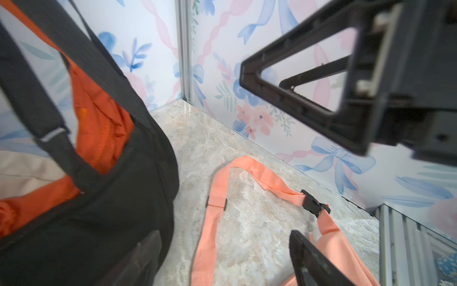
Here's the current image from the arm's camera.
- Advance the TCP 10 cm along its approach direction: would it remain short of the black buckle at [311, 205]? True or false?
= True.
- How far left or right of the fingertips is the black bag at [100, 239] (centimeters)?
= 15.7 to the left
- how much to move the arm left or right and up or down so it lines up with the broad black woven strap at [45, 12]
(Unit: centimeters)
= 13.3 to the left; 11.7 up
- Ignoring left-right and up-down, how far ahead of the fingers along the gripper's axis is the broad black woven strap at [45, 12] (centimeters)?
= 8.5
- Which way must you shift to be aligned with the black buckle at [311, 205]: left or right?
= right
- Does the TCP fall short of the black bag at [100, 239] after 2.7 cm along its heading? True or false?
= True.
